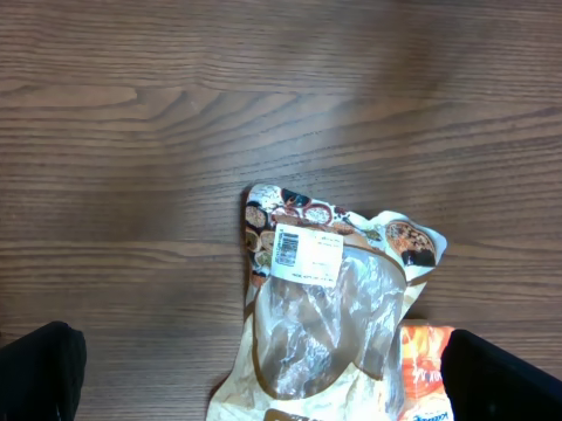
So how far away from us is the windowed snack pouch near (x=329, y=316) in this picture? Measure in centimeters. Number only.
28.0
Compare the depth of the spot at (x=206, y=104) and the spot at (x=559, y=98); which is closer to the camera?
spot at (x=206, y=104)
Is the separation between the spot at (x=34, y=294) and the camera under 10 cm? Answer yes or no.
no
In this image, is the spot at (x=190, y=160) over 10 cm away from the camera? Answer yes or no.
yes
